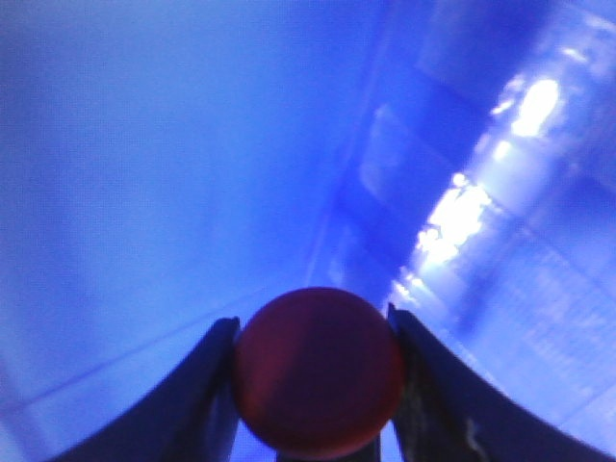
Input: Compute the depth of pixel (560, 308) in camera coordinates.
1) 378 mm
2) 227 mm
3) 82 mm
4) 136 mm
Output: 4) 136 mm
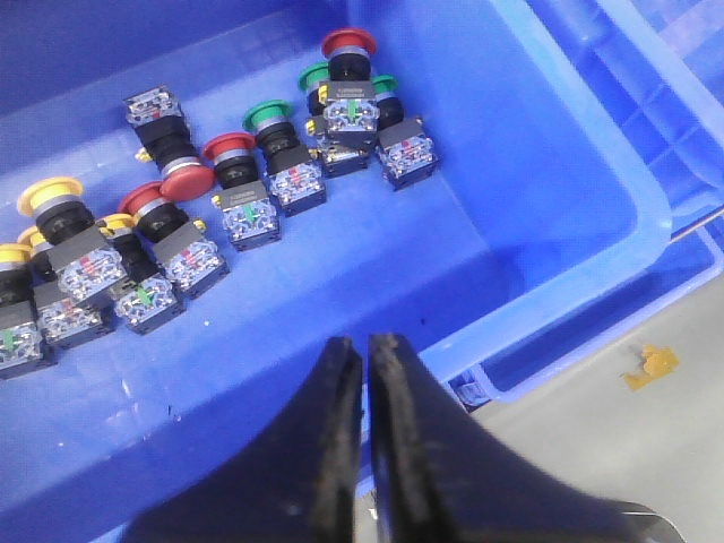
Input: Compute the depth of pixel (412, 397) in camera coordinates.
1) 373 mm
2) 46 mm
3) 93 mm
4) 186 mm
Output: 3) 93 mm
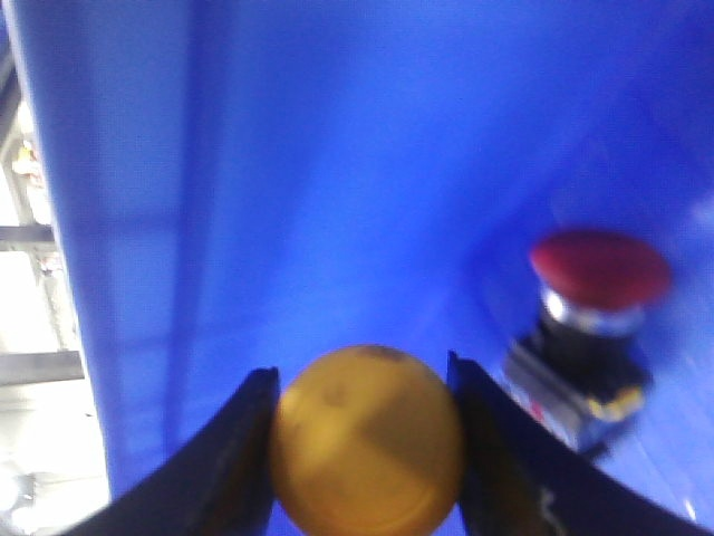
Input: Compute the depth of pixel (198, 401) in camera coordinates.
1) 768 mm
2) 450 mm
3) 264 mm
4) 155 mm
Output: 3) 264 mm
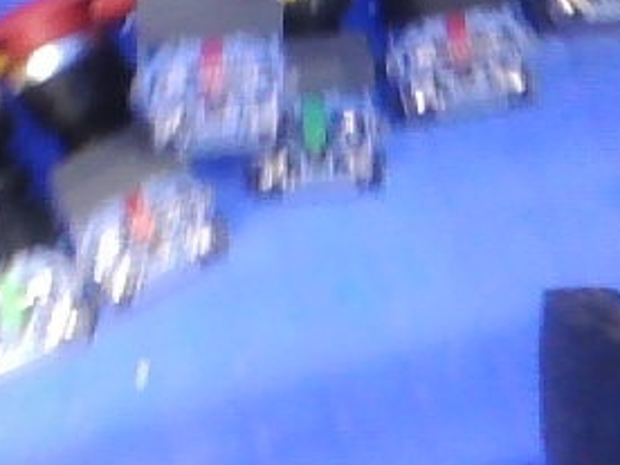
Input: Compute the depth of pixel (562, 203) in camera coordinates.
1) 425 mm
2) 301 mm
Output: 2) 301 mm
